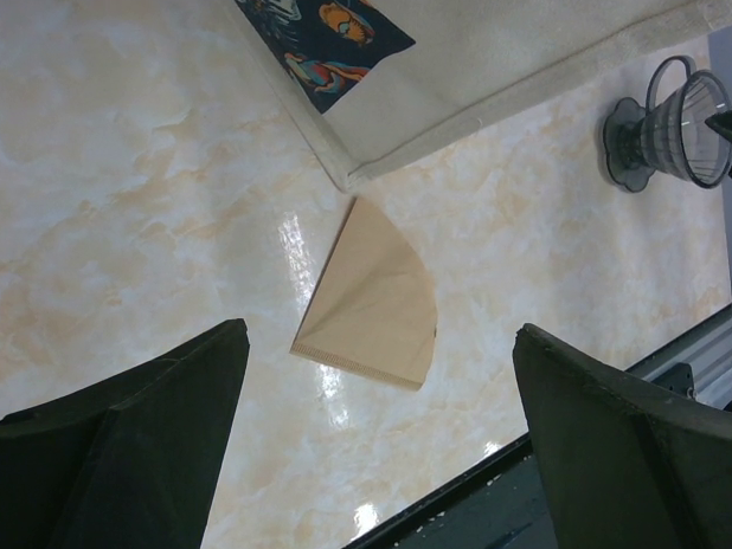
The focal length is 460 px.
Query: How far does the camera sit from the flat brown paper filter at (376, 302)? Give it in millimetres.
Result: 335 mm
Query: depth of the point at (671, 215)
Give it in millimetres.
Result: 530 mm
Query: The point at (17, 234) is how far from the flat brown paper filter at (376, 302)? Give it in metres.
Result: 0.213 m
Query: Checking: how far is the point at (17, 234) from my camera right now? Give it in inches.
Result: 9.3 in
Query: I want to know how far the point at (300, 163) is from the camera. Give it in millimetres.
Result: 308 mm
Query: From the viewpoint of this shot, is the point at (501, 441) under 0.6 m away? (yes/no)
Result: Yes
